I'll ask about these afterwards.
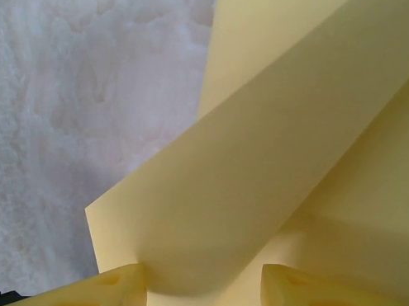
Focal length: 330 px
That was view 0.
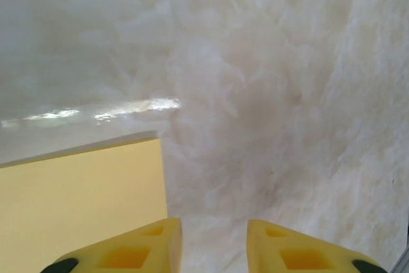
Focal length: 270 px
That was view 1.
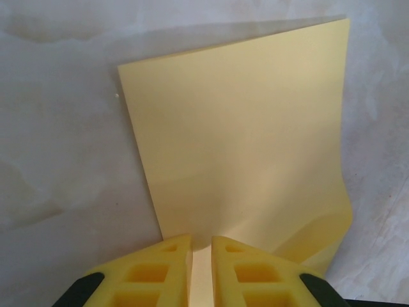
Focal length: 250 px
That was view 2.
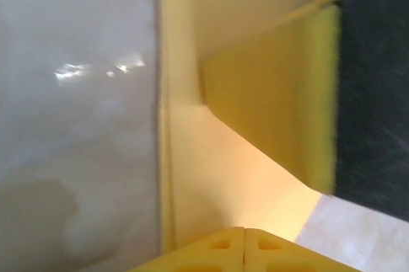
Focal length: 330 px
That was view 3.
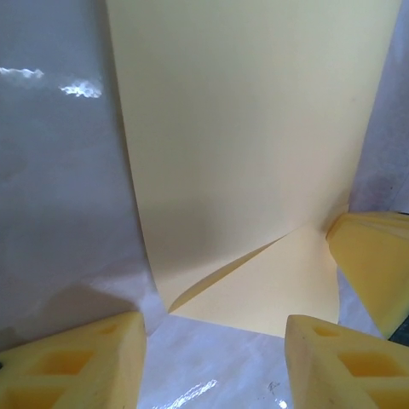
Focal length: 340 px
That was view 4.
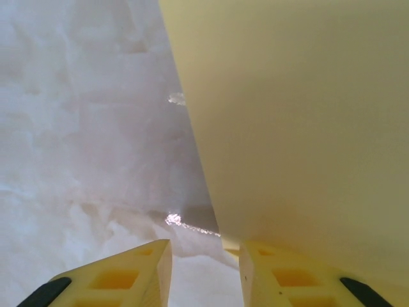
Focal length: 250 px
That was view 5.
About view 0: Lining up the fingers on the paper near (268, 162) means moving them 2 centimetres right and 3 centimetres up.
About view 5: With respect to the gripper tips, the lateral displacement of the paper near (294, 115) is 3 centimetres right.
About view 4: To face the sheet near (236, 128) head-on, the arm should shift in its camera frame up.
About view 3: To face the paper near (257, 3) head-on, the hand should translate 0 centimetres right and 6 centimetres up.
